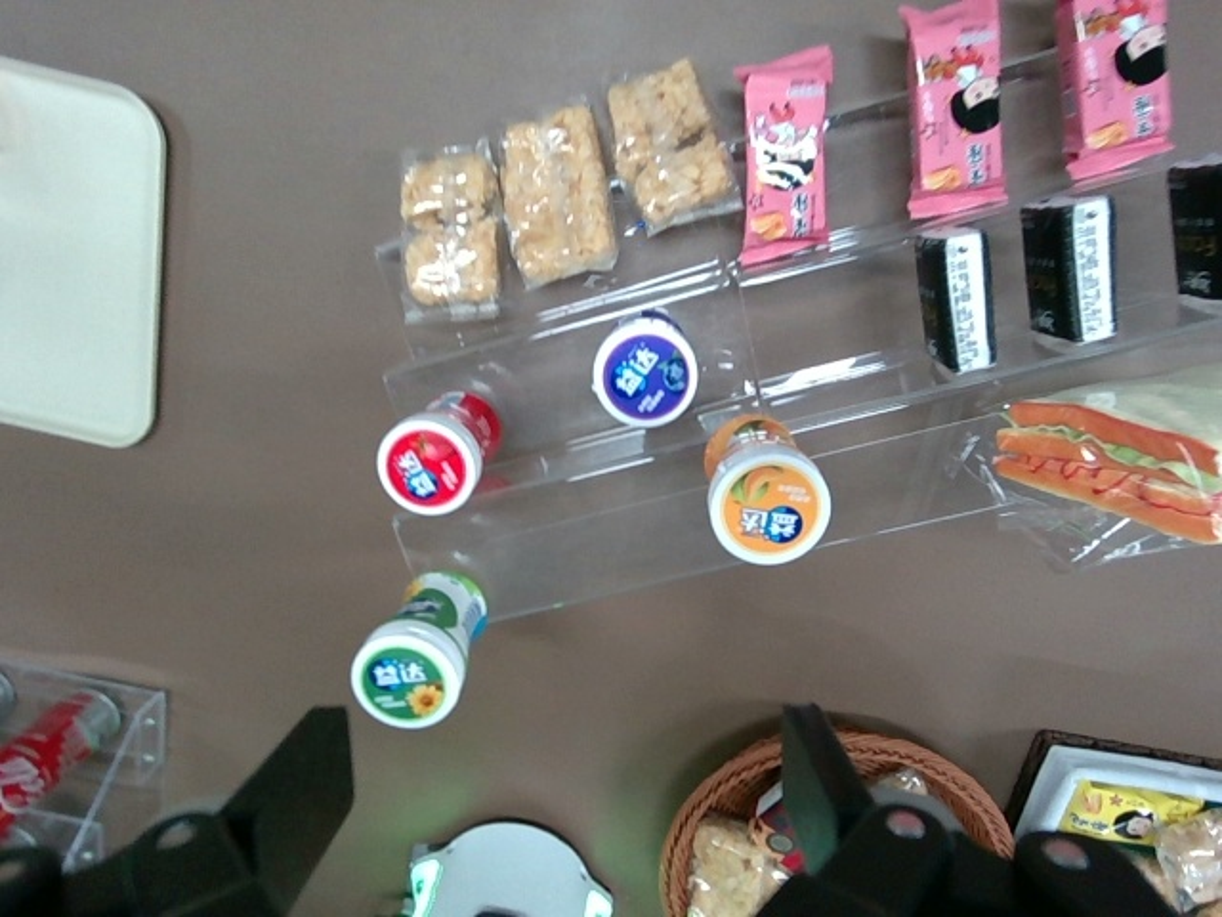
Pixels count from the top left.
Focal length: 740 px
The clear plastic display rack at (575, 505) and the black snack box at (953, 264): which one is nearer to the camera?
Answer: The black snack box is closer to the camera.
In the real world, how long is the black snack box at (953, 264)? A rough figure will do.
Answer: It's 8 cm long.
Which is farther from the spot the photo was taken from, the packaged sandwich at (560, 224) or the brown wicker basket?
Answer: My answer is the brown wicker basket.
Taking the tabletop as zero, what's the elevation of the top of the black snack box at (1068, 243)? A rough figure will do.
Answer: It reaches 14 cm.
